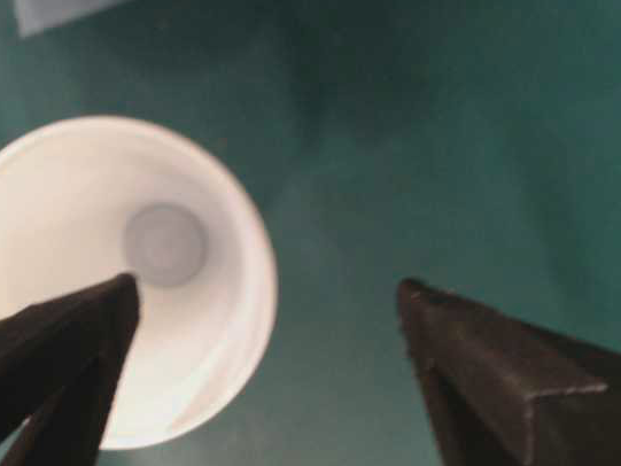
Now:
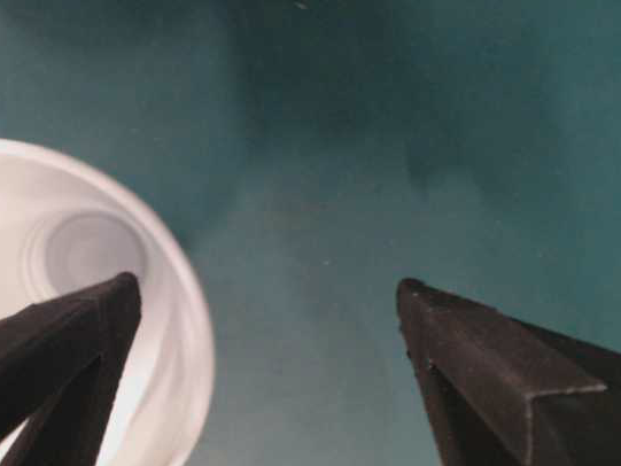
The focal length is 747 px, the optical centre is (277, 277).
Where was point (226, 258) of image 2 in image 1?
[276, 243]
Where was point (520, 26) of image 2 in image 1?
[521, 58]
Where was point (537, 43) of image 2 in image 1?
[536, 71]
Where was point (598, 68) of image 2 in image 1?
[586, 92]
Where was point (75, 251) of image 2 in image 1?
[151, 233]
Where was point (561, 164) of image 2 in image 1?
[556, 171]
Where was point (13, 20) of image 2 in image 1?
[113, 44]
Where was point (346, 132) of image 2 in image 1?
[377, 140]
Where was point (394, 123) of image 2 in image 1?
[417, 133]
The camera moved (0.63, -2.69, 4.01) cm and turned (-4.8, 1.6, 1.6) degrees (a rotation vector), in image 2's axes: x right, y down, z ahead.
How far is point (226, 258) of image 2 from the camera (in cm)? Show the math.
Match in image 1: (276, 243)
Lens distortion: small
With the camera's turn undone = (276, 243) rotated by (4.8, -1.6, -1.6) degrees = (253, 180)
Disparity in y = 180 - 258 = -78 px
Pixels from centre = 180 - 277 = -97 px
Depth = (focal length * move down - pixels from centre * move ahead) / disparity = (747 * (-2.69) - (-97) * 4.01) / (-78) = (-2009.43 - (-388.97)) / (-78) = -1620.46 / (-78) = 20.8 cm
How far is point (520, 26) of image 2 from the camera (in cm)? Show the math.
Match in image 1: (521, 58)
Lens distortion: small
With the camera's turn undone = (521, 58) rotated by (4.8, -1.6, -1.6) degrees = (498, -16)
Disparity in y = -16 - 26 = -42 px
Pixels from centre = -16 - 277 = -293 px
Depth = (focal length * move down - pixels from centre * move ahead) / disparity = (747 * (-2.69) - (-293) * 4.01) / (-42) = (-2009.43 - (-1174.93)) / (-42) = -834.5 / (-42) = 19.9 cm
